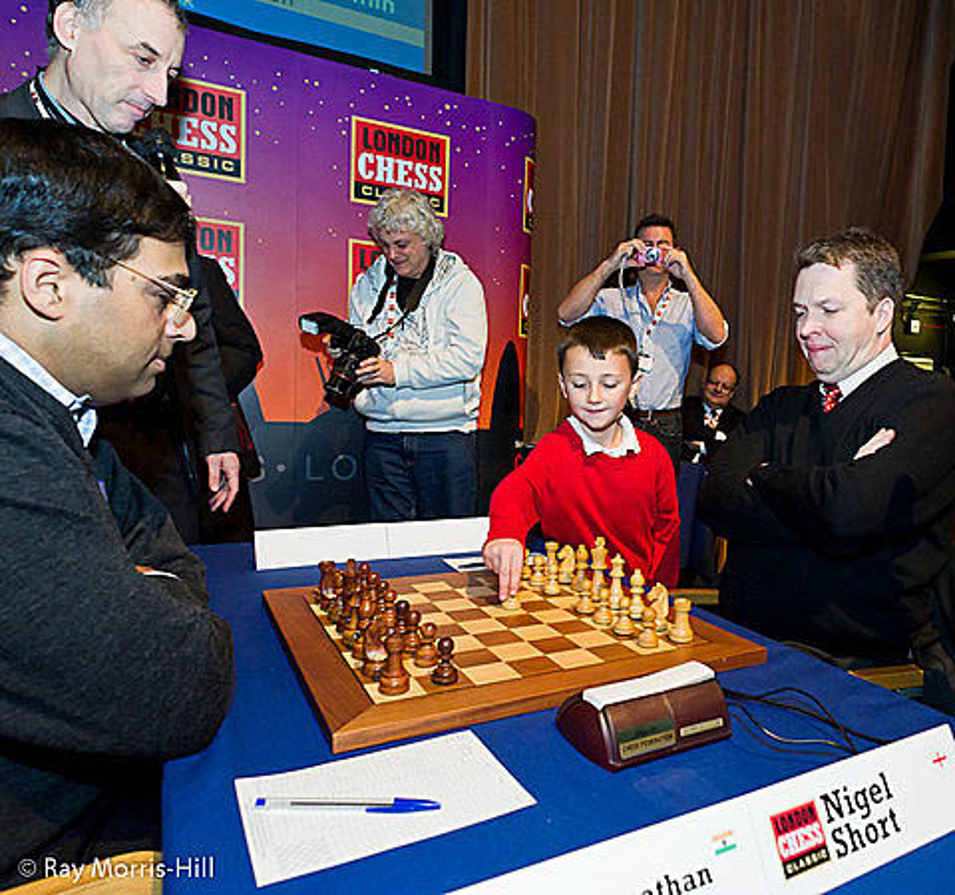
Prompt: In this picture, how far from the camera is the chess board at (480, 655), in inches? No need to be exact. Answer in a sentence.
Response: The estimated depth of the chess board at (480, 655) from the camera is 40 inches.

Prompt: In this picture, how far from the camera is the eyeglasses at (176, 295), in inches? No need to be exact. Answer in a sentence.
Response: The estimated depth of the eyeglasses at (176, 295) from the camera is 37 inches.

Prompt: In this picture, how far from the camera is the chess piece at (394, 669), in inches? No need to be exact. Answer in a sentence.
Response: The estimated depth of the chess piece at (394, 669) from the camera is 37 inches.

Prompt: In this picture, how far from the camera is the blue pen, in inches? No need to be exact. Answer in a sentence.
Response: The estimated depth of the blue pen from the camera is 30 inches.

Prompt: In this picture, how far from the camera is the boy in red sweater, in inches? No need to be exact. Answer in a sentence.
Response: The estimated depth of the boy in red sweater from the camera is 67 inches.

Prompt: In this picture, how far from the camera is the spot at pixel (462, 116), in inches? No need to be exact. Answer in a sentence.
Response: The estimated depth of the spot at pixel (462, 116) from the camera is 100 inches.

